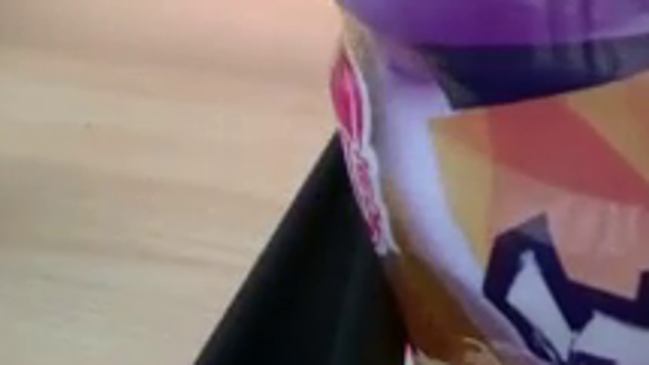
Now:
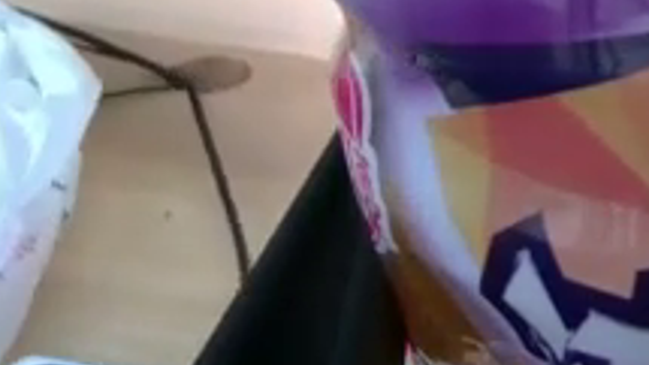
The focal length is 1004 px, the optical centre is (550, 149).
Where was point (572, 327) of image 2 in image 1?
on the gripper
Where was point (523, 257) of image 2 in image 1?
on the gripper
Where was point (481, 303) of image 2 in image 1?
on the gripper
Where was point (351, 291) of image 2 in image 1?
on the gripper
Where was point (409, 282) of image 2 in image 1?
on the gripper
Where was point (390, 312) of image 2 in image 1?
on the gripper
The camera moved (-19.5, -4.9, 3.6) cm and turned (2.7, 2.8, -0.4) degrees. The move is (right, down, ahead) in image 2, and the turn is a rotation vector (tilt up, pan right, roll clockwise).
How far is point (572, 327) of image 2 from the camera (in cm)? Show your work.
Match in image 1: it moves with the camera, so can't triangulate
Estimated depth ≈ 7.7 cm
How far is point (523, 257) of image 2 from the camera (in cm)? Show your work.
Match in image 1: it moves with the camera, so can't triangulate
Estimated depth ≈ 7.5 cm
